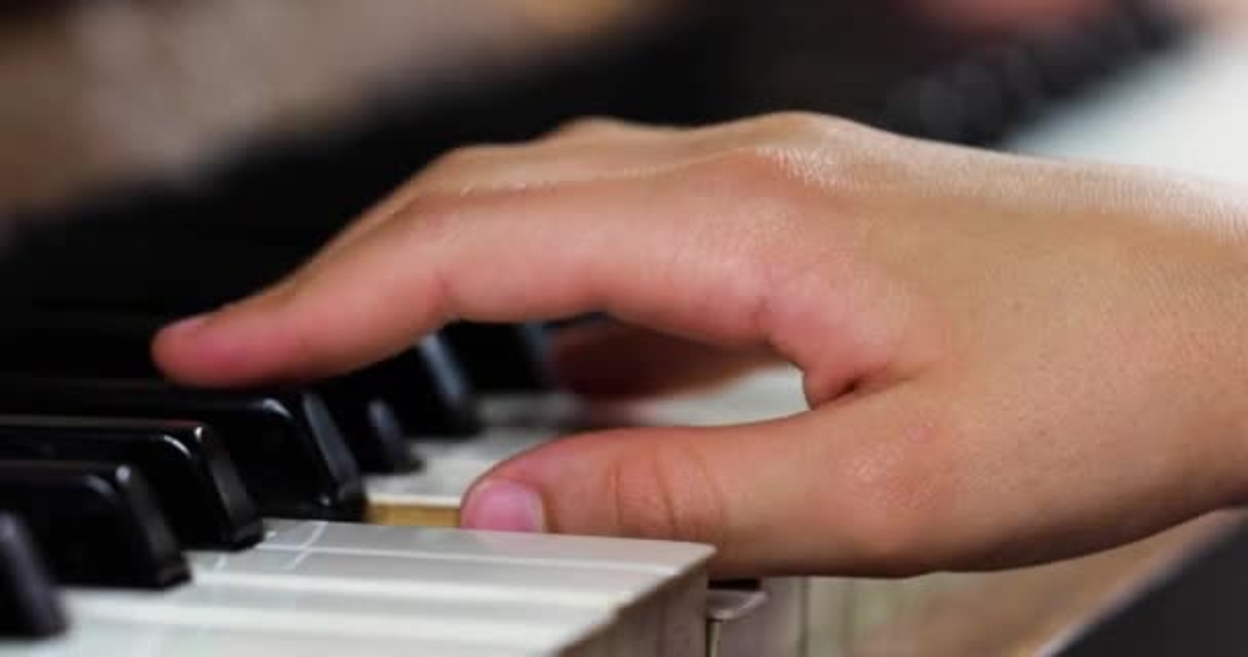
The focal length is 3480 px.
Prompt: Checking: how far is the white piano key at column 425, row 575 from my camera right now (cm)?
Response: 37.1

